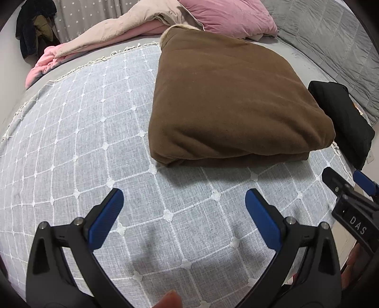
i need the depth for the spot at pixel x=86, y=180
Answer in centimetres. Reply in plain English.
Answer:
The depth is 19.7cm.
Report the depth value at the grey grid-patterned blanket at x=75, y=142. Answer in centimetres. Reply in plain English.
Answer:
Its depth is about 23.7cm.
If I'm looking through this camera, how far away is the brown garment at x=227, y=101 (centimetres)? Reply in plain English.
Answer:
About 16.1cm.
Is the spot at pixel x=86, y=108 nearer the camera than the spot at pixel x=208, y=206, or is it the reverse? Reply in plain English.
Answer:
The spot at pixel x=208, y=206 is nearer the lens.
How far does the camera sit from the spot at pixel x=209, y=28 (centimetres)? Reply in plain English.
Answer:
Its depth is about 49.4cm.
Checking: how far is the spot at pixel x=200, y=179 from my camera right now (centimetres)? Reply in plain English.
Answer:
The camera is 20.3cm from the spot at pixel x=200, y=179.
